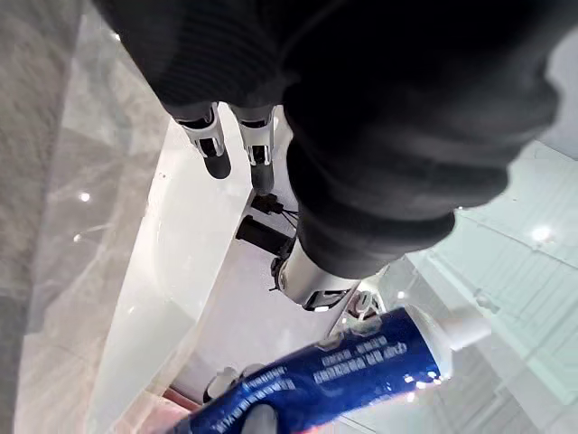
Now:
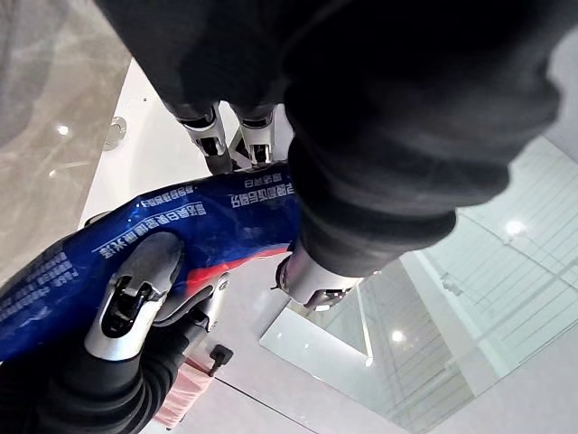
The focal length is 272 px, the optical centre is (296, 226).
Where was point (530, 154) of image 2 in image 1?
[544, 159]
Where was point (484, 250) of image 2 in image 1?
[515, 262]
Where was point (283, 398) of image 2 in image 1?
out of view
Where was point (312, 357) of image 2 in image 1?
hidden
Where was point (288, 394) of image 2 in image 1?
out of view
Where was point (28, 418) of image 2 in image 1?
out of view
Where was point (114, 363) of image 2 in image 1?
out of view
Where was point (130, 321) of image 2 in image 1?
out of view
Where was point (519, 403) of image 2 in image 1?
out of view
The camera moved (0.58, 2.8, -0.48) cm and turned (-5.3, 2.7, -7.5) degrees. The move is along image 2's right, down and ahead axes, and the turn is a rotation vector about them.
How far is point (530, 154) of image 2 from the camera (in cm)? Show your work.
Match in image 1: (544, 159)
Lens distortion: small
With the camera's turn undone = (544, 159) rotated by (5.3, -2.7, 7.5) degrees = (534, 167)
Disparity in y = 167 - 154 = 13 px
Pixels from centre = 167 - 226 = -59 px
Depth = (focal length * move down - pixels from centre * move ahead) / disparity = (272 * 2.8 - (-59) * (-0.48)) / 13 = (761.6 - 28.32) / 13 = 733.28 / 13 = 56.4 cm
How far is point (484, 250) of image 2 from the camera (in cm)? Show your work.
Match in image 1: (515, 262)
Lens distortion: small
With the camera's turn undone = (515, 262) rotated by (5.3, -2.7, 7.5) degrees = (488, 262)
Disparity in y = 262 - 250 = 12 px
Pixels from centre = 262 - 226 = 36 px
Depth = (focal length * move down - pixels from centre * move ahead) / disparity = (272 * 2.8 - 36 * (-0.48)) / 12 = (761.6 - (-17.28)) / 12 = 778.88 / 12 = 64.9 cm
